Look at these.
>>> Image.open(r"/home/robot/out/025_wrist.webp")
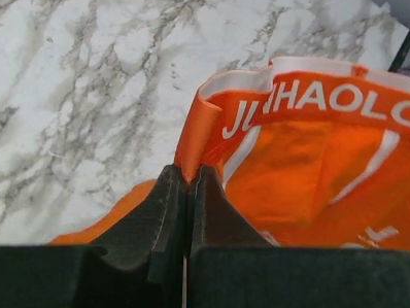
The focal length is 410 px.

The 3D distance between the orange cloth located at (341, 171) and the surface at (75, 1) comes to 18.1 in.
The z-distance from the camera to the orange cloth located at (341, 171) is 9.9 in.
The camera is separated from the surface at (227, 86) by 6.1 in.
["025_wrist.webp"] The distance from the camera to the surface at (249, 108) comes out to 7.1 in.
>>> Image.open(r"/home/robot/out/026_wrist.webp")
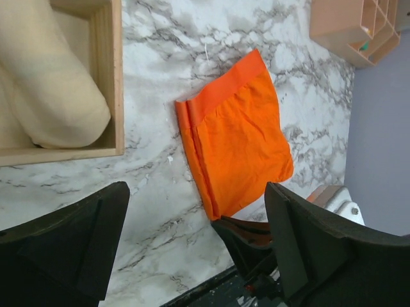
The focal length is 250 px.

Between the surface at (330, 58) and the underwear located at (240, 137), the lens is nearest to the underwear located at (240, 137).
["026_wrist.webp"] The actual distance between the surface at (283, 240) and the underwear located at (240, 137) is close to 9.4 in.
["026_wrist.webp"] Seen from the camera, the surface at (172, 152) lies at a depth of 11.2 in.
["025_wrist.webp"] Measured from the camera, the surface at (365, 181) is 10.1 in away.
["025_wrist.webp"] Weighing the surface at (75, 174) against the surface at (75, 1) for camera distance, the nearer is the surface at (75, 174).
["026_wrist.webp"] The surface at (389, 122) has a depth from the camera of 26.2 in.
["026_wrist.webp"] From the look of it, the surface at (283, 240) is 4.4 in from the camera.
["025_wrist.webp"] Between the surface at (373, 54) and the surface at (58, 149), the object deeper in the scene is the surface at (373, 54).
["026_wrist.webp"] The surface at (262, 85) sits 13.9 in from the camera.
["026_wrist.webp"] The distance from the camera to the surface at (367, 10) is 18.6 in.
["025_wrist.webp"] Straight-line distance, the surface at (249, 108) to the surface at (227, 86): 1.1 in.
